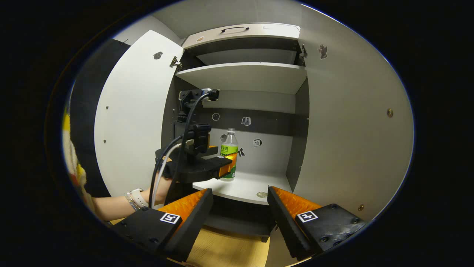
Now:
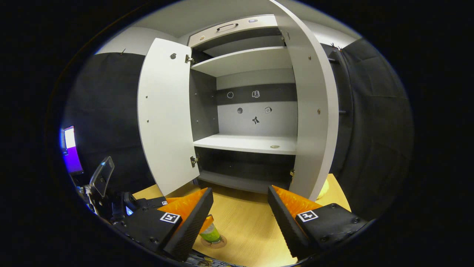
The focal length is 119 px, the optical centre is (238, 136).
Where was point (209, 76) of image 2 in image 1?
[195, 89]
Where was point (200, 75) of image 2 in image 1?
[184, 86]
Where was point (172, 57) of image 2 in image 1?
[155, 56]
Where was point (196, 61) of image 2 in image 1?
[184, 67]
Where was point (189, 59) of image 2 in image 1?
[176, 63]
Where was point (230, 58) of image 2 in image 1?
[227, 70]
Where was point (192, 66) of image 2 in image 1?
[177, 72]
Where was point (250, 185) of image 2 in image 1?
[226, 226]
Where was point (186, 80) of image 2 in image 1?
[166, 89]
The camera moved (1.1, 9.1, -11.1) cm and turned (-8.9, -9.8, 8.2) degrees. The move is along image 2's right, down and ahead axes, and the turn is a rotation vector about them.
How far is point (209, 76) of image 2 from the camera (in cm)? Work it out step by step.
Match in image 1: (195, 89)
Lens distortion: too large to triangulate
Estimated depth ≈ 61.7 cm
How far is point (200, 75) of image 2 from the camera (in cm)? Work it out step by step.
Match in image 1: (184, 86)
Lens distortion: too large to triangulate
Estimated depth ≈ 54.9 cm
